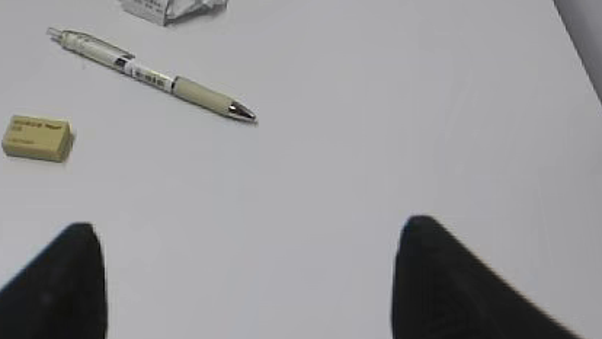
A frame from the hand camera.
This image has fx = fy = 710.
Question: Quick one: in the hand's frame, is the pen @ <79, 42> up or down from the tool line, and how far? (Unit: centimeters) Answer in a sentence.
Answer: The gripper's vertical error to the pen @ <79, 42>, expressed in its own frame, is 6.5cm down.

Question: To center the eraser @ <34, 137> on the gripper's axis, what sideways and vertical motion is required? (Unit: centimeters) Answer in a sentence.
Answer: Aligning the claw with the eraser @ <34, 137> in the end effector's frame takes 11.8cm to the left and 9.7cm down.

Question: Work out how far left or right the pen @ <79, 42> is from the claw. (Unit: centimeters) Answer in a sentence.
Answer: Measured sideways from the fingers, the position of the pen @ <79, 42> is 10.3cm to the left.

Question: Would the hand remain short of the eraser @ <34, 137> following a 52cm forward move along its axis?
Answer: No.

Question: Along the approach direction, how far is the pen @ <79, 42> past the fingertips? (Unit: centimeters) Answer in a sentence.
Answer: Counting only the direction the gripper points, the pen @ <79, 42> is ahead of the jaw tips by 33.0cm.

